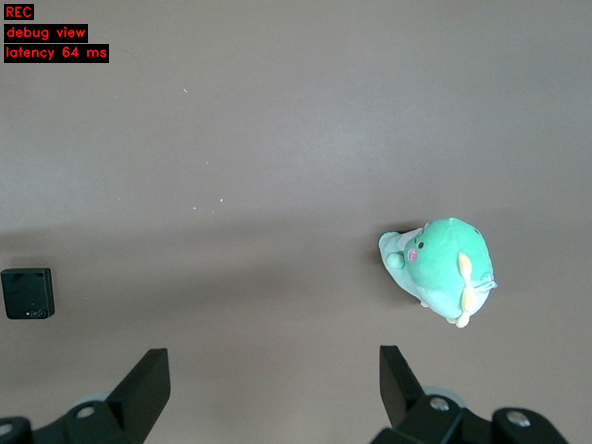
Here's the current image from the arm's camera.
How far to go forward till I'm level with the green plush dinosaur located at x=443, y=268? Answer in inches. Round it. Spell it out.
nine inches
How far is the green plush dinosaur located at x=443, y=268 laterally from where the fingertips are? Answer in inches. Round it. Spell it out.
right: seven inches
